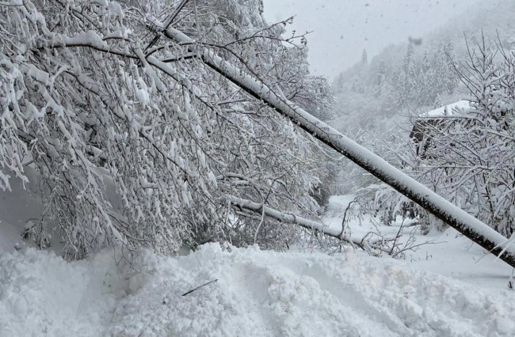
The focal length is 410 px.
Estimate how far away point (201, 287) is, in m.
3.72
